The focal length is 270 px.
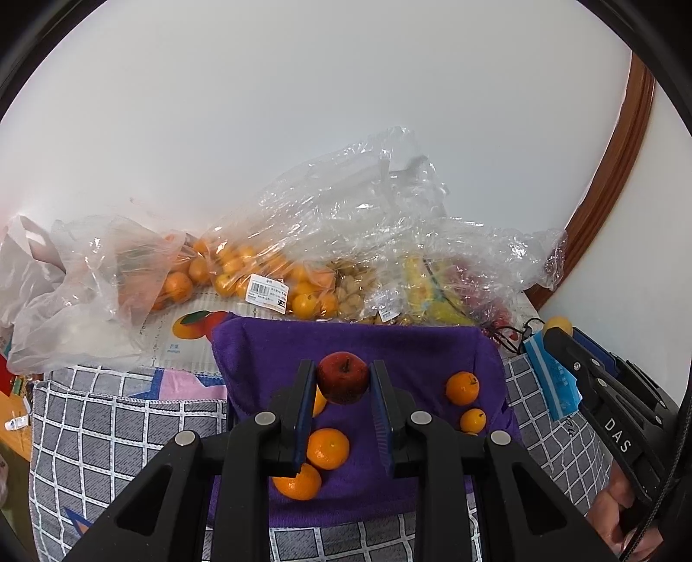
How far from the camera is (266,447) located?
6.9 cm

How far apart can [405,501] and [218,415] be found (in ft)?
0.66

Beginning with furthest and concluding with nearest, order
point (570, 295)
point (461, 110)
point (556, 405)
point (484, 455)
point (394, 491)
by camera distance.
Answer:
point (570, 295), point (556, 405), point (461, 110), point (394, 491), point (484, 455)

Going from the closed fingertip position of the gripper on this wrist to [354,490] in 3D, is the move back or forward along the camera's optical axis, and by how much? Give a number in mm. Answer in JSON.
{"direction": "forward", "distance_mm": 77}

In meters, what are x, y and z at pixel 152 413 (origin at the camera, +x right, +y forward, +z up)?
(-0.195, 0.205, -0.116)

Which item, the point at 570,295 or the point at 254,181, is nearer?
the point at 254,181

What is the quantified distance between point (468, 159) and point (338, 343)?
0.33m

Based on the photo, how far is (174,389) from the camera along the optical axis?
231 millimetres

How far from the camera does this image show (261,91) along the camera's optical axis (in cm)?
22.6

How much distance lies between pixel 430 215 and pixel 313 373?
11.52 inches

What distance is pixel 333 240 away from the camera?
1.080 feet

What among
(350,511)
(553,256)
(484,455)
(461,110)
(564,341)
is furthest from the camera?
(553,256)

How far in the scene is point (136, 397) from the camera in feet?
0.67

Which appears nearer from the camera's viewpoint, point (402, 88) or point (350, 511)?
point (350, 511)

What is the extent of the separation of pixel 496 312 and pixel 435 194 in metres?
0.21

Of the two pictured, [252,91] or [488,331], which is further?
[488,331]

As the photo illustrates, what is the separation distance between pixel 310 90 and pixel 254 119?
0.07 metres

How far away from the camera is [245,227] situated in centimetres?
28.6

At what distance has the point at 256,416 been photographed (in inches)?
3.02

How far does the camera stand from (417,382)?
30.5 centimetres

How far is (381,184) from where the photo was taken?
0.26m

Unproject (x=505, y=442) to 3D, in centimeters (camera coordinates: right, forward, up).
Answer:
(5.0, 6.1, -4.3)

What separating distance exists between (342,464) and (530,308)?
1.768ft

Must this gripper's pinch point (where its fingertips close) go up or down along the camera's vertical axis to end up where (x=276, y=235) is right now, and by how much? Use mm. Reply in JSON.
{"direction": "up", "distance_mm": 111}

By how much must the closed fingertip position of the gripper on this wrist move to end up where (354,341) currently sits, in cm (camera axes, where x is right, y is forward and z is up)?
(1.5, 17.9, -1.4)

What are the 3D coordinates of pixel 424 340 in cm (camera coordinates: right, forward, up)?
(10.6, 33.0, -5.2)

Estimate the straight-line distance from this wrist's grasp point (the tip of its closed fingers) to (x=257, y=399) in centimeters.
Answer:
15.8
